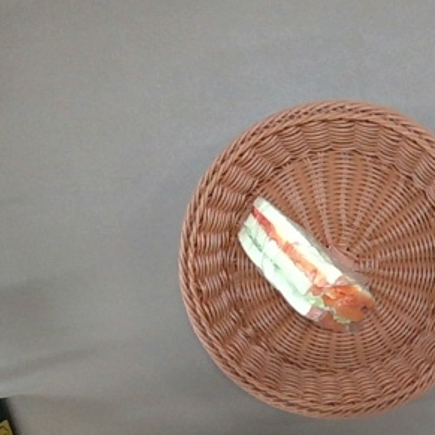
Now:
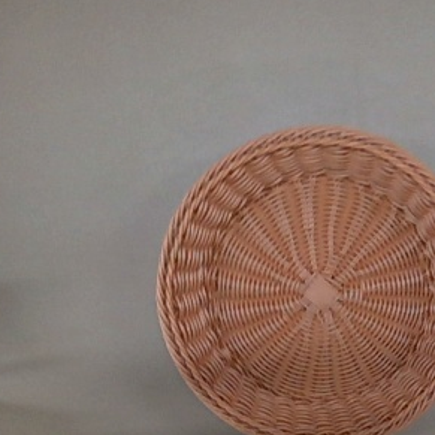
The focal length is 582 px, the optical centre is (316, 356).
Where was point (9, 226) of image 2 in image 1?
[34, 225]
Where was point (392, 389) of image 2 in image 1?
[414, 354]
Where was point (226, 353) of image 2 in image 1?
[250, 331]
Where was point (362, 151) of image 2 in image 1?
[367, 122]
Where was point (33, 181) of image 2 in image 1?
[53, 180]
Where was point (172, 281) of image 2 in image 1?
[194, 265]
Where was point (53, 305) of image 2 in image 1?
[81, 298]
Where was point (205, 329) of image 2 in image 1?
[228, 310]
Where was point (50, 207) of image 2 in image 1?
[70, 203]
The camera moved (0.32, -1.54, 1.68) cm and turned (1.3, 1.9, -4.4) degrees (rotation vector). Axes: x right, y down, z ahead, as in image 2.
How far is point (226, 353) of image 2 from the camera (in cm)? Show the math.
Same point in image 1: (250, 331)
Lens distortion: small
Corrected for the turn = (250, 331) rotated by (-1.3, -1.9, 4.4) degrees = (232, 338)
Disparity in y = 338 - 353 = -15 px
Pixels from centre = 338 - 356 = -18 px
Depth = (focal length × move down - pixels from centre × move ahead) / disparity = (582 × (-1.54) - (-18) × 1.68) / (-15) = (-896.28 - (-30.24)) / (-15) = -866.04 / (-15) = 57.7 cm
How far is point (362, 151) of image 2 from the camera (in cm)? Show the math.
Same point in image 1: (367, 122)
Lens distortion: small
Corrected for the turn = (367, 122) rotated by (-1.3, -1.9, 4.4) degrees = (364, 142)
Disparity in y = 142 - 151 = -9 px, too small to triangulate
Depth ≈ 50.6 cm
